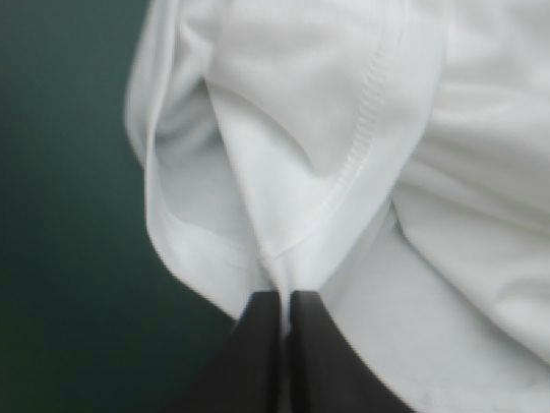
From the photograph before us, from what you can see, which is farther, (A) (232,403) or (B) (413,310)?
(B) (413,310)

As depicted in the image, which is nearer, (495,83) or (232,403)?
(232,403)

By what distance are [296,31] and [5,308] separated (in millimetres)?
144

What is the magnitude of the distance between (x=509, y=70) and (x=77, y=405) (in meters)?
0.193

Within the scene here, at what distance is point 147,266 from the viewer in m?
0.189

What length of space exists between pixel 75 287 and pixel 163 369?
4.4 centimetres

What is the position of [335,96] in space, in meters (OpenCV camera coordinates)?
(0.021, -0.038, 0.172)

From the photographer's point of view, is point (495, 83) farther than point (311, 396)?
Yes

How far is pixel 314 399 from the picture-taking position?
7.5 centimetres

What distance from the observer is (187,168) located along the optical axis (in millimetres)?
181

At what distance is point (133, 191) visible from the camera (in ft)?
0.644

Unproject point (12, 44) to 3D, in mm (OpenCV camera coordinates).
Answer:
(-110, -68, 213)

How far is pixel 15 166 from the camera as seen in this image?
200 mm

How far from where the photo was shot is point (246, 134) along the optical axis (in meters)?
0.173

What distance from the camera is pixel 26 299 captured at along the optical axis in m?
0.187

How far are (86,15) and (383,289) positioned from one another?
0.166m

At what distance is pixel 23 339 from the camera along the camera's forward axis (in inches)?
7.23

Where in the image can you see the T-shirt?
(369, 128)
